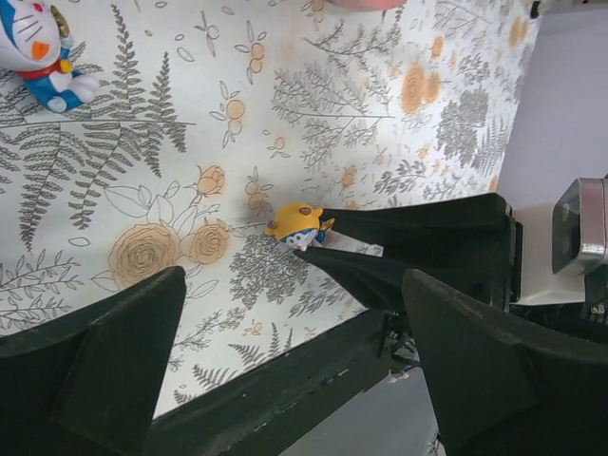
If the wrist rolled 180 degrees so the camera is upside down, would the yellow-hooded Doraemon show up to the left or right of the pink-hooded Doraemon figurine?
Left
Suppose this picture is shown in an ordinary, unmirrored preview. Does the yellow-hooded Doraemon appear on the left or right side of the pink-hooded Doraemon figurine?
Right
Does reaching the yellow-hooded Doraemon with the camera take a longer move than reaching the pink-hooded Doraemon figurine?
Yes
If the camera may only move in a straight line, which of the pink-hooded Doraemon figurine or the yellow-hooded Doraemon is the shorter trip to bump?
The pink-hooded Doraemon figurine
